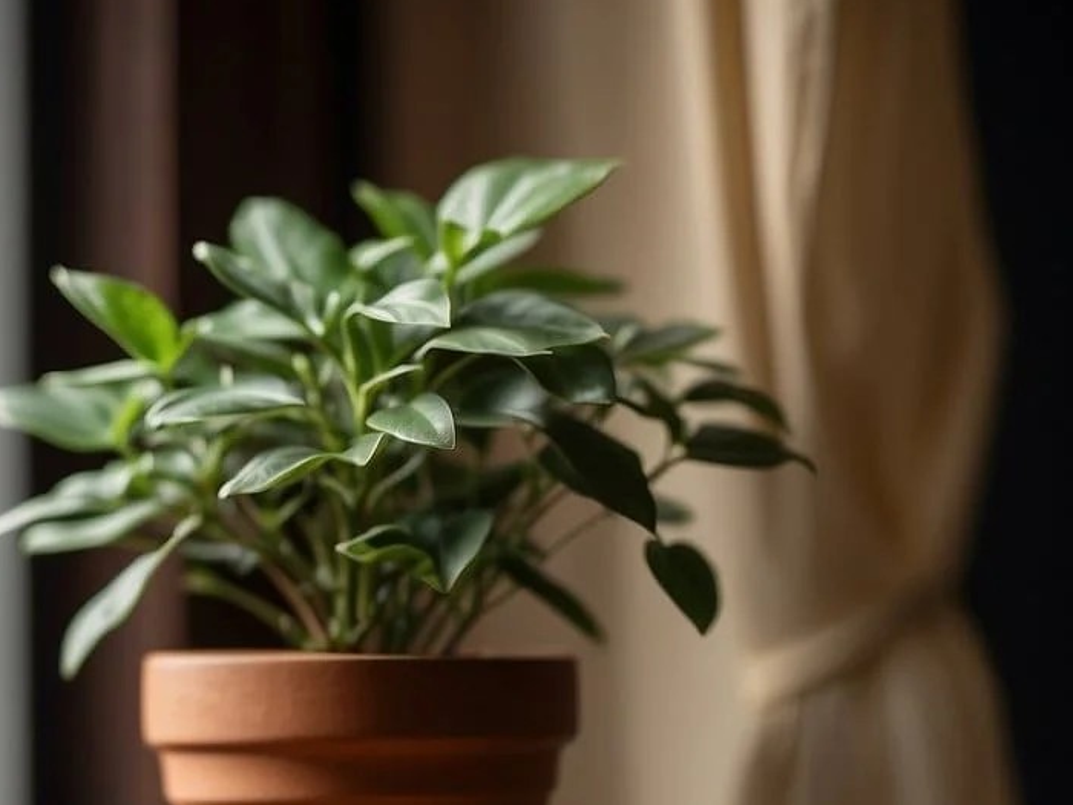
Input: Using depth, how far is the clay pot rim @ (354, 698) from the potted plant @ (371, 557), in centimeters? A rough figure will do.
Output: Estimated: 4 centimeters.
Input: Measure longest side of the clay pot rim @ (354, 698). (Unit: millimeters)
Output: My estimate is 113 millimeters.
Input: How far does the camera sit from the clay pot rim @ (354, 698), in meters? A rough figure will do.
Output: I'd say 0.96 meters.
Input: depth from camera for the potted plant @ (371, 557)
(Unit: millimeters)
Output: 943 millimeters or so.
